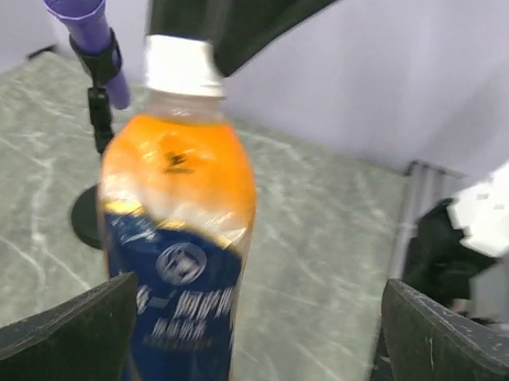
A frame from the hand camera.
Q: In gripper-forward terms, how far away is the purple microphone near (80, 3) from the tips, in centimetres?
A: 26.9 cm forward.
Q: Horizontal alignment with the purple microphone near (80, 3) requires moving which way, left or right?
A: My answer: left.
